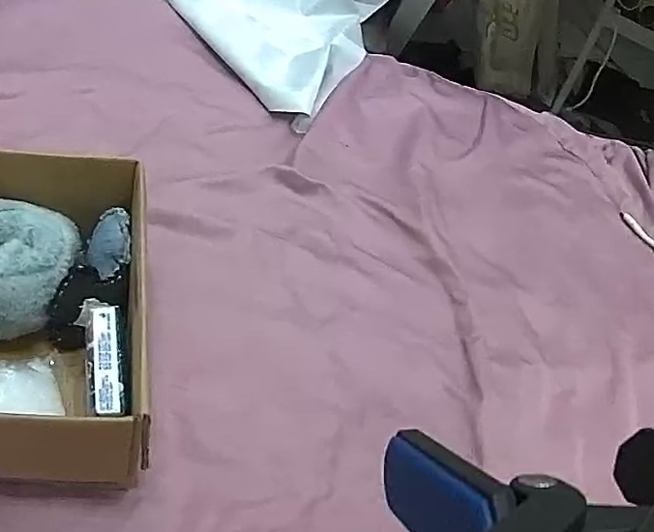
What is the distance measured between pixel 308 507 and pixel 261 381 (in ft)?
0.32

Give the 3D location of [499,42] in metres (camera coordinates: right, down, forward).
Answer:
(0.295, -0.357, 1.119)

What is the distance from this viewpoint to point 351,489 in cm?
44.4

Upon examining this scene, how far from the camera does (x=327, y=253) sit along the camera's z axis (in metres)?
0.58

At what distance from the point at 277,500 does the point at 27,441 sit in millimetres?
160

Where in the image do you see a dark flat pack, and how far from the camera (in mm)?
(108, 358), 403 mm

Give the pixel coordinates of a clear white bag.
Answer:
[15, 388]

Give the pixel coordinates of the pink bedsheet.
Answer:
(353, 296)

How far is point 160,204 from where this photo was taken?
56.4 cm

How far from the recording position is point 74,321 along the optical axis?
0.44 m

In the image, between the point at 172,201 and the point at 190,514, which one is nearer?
the point at 190,514

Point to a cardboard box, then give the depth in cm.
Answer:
(6, 441), 33.7 cm

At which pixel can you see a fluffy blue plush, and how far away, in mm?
(12, 266), 408 mm

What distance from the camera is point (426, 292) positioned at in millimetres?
580

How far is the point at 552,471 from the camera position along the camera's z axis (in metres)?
0.50

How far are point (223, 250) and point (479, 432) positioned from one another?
0.24 m

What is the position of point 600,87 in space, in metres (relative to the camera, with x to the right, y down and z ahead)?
(0.512, -0.315, 1.226)

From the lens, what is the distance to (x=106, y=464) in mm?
368

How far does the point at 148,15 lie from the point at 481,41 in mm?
601

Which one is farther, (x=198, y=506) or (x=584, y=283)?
(x=584, y=283)

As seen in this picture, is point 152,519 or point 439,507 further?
point 152,519

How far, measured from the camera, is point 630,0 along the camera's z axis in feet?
3.45
